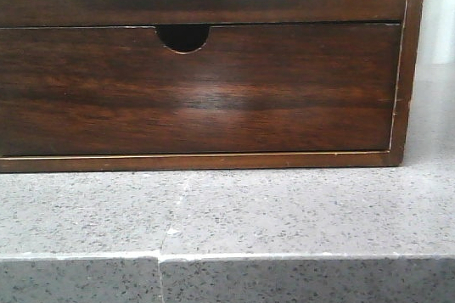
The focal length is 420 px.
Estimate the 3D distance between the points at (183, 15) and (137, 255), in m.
0.175
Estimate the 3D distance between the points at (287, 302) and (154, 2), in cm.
22.7
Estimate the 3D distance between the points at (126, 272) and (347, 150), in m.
0.194
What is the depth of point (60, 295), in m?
0.249
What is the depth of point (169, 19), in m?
0.304
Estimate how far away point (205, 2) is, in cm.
30.0
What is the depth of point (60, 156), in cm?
34.2
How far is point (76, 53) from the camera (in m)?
0.312
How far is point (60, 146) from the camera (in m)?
0.338
